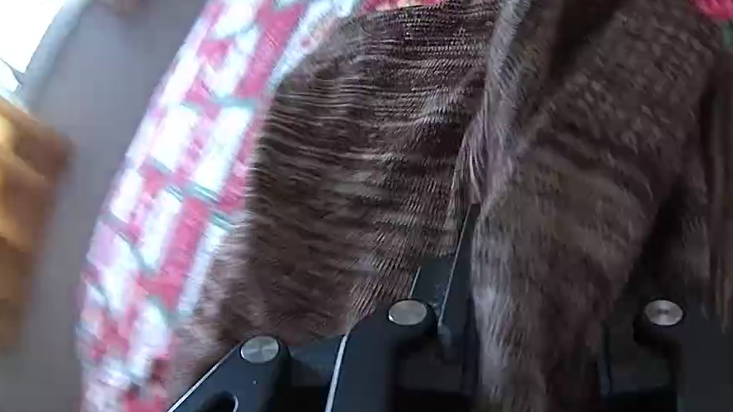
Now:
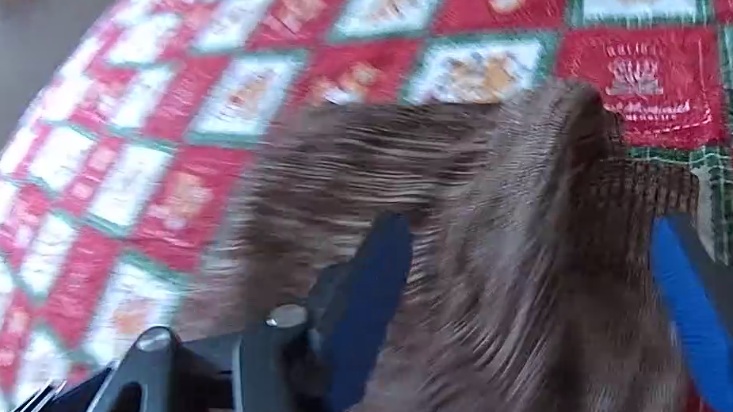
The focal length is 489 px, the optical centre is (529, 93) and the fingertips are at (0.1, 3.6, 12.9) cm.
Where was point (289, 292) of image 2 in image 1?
[313, 247]
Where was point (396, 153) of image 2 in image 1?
[425, 65]
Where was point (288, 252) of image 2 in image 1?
[312, 198]
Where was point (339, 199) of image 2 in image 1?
[363, 128]
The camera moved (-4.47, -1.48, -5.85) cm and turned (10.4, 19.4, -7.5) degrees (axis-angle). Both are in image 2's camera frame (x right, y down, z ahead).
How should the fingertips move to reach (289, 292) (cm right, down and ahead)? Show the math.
Same point in image 1: (313, 247)
Lens distortion: significant, but it mostly cancels in the depth
Without the rotation = (313, 247) rotated by (-10.4, -19.4, 7.5) degrees = (-1, 358)
Parallax in x = -1 - 289 = -290 px
Pixels from centre = -1 - 529 = -530 px
Depth = (focal length * move right - pixels from centre * move ahead) / parallax = (489 * (-4.47) - (-530) * (-5.85)) / (-290) = (-2185.83 - 3100.5) / (-290) = -5286.33 / (-290) = 18.2 cm
Right of the camera ≈ -10.5 cm
Down from the camera ≈ 8.7 cm
From the fingertips = (right, down, depth) - fingertips = (-10.5, 8.7, 18.2) - (0.1, 3.6, 12.9) = (-10.6, 5.1, 5.3) cm
Between the fingers? no
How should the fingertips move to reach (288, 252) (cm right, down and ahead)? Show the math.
Same point in image 1: (312, 198)
Lens distortion: significant, but it mostly cancels in the depth
Without the rotation = (312, 198) rotated by (-10.4, -19.4, 7.5) degrees = (18, 286)
Parallax in x = 18 - 288 = -270 px
Pixels from centre = 18 - 529 = -511 px
Depth = (focal length * move right - pixels from centre * move ahead) / parallax = (489 * (-4.47) - (-511) * (-5.85)) / (-270) = (-2185.83 - 2989.35) / (-270) = -5175.18 / (-270) = 19.2 cm
Right of the camera ≈ -10.8 cm
Down from the camera ≈ 7.1 cm
From the fingertips = (right, down, depth) - fingertips = (-10.8, 7.1, 19.2) - (0.1, 3.6, 12.9) = (-10.9, 3.5, 6.3) cm
Between the fingers? no
